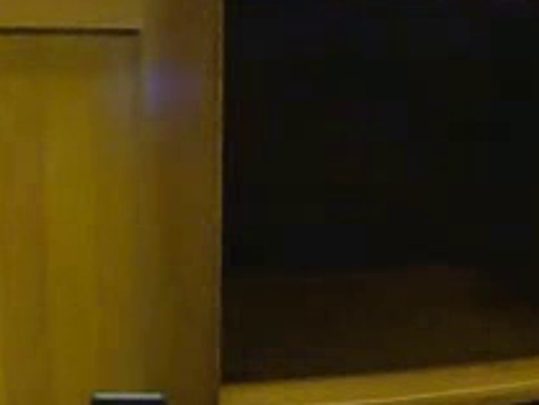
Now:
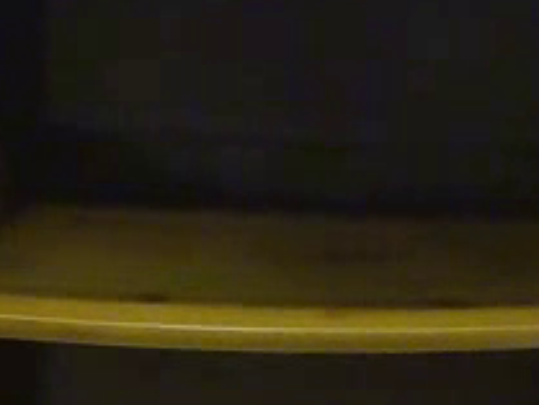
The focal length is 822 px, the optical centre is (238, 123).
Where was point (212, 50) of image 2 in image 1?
hidden
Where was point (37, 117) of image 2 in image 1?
out of view
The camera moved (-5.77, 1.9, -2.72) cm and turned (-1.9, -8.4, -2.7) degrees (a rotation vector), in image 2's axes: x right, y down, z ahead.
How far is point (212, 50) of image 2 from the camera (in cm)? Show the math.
Match in image 1: hidden, so can't triangulate
Depth by eye ≈ 67.5 cm
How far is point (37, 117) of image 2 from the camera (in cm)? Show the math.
Match in image 1: out of view, so can't triangulate
Depth by eye ≈ 66.9 cm
